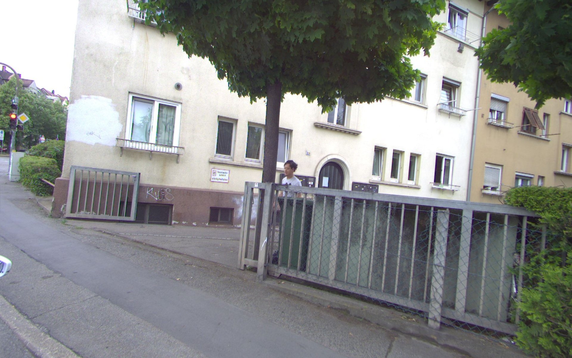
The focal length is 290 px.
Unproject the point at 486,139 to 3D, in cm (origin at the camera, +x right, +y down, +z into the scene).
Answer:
(867, -197, 1277)

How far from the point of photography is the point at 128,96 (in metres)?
7.03

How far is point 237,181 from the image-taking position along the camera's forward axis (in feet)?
27.0

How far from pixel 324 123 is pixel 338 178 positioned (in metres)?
2.51

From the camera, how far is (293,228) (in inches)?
158

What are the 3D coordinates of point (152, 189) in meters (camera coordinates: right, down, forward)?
(-3.31, 0.05, 7.23)

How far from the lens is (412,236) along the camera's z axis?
3165mm

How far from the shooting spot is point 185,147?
24.9 feet

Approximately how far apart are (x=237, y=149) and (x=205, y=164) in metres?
0.98

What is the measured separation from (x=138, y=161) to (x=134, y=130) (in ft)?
2.47

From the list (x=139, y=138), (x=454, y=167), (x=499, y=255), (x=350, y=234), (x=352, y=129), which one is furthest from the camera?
(x=454, y=167)

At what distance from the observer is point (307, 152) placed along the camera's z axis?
911 cm

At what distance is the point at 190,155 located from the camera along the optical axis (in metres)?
7.66

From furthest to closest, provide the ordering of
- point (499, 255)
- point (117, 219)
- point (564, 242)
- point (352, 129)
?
point (352, 129) → point (117, 219) → point (499, 255) → point (564, 242)

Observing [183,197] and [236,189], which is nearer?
[183,197]

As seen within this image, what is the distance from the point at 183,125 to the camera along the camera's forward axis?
7590 millimetres

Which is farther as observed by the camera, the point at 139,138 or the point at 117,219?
the point at 139,138

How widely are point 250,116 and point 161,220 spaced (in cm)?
357

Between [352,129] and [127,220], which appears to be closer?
[127,220]

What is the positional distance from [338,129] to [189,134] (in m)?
4.61

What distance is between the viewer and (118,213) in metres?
6.83

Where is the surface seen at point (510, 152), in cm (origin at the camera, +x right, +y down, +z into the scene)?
(1014, -152, 1337)

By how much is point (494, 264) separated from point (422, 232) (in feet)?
2.23
